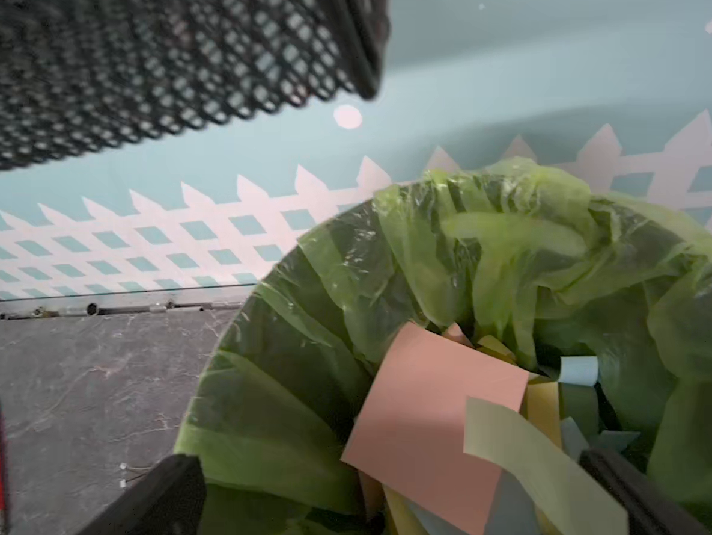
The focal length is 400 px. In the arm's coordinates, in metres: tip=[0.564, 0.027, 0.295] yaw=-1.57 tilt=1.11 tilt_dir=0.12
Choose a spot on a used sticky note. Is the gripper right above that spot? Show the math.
Used sticky note: pixel (566, 502)
Going straight down, the gripper lands at: (450, 531)
Gap right in the image ≈ 0.040 m
Gap up in the image ≈ -0.003 m
Image right, in the arm's axes = (cos(yaw), sin(yaw)) = (cos(-1.57), sin(-1.57)) = (0.001, -1.000)
Image up, in the arm's axes = (-sin(yaw), cos(yaw)) = (1.000, 0.001)
Move = gap right × image right + gap up × image up = 0.040 × (0.001, -1.000) + (-0.003) × (1.000, 0.001) = (-0.003, -0.040) m
New position = tip + move = (0.564, 0.027) + (-0.003, -0.040) = (0.561, -0.013) m
Distance to move = √((-0.003)² + (-0.040)²) = 0.040 m
Lined up (within 0.02 m)? 0.040 ≥ 0.02, so no
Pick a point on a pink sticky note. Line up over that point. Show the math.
Pink sticky note: pixel (406, 442)
Going straight down, the gripper lands at: (450, 531)
Gap right in the image ≈ -0.018 m
Gap up in the image ≈ 0.035 m
Image right, in the arm's axes = (cos(yaw), sin(yaw)) = (cos(-1.57), sin(-1.57)) = (0.001, -1.000)
Image up, in the arm's axes = (-sin(yaw), cos(yaw)) = (1.000, 0.001)
Move = gap right × image right + gap up × image up = -0.018 × (0.001, -1.000) + 0.035 × (1.000, 0.001) = (0.035, 0.018) m
New position = tip + move = (0.564, 0.027) + (0.035, 0.018) = (0.599, 0.045) m
Distance to move = √(0.035² + 0.018²) = 0.039 m
Lined up before the move (within 0.02 m)? 0.039 ≥ 0.02, so no
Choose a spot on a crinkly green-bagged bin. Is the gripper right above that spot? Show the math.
Crinkly green-bagged bin: pixel (559, 269)
Going straight down, the gripper lands at: (450, 531)
Gap right in the image ≈ 0.063 m
Gap up in the image ≈ 0.084 m
Image right, in the arm's axes = (cos(yaw), sin(yaw)) = (cos(-1.57), sin(-1.57)) = (0.001, -1.000)
Image up, in the arm's axes = (-sin(yaw), cos(yaw)) = (1.000, 0.001)
Move = gap right × image right + gap up × image up = 0.063 × (0.001, -1.000) + 0.084 × (1.000, 0.001) = (0.084, -0.063) m
New position = tip + move = (0.564, 0.027) + (0.084, -0.063) = (0.648, -0.036) m
Distance to move = √(0.084² + (-0.063)²) = 0.105 m
Lined up (within 0.02 m)? 0.105 ≥ 0.02, so no
